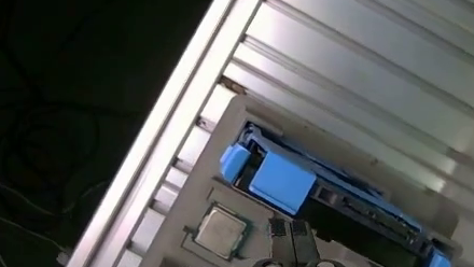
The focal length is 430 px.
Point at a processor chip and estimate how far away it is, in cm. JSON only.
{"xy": [220, 234], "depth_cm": 33.9}
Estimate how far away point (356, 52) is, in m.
0.366
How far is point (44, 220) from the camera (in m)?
1.189
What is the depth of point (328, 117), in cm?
36.4
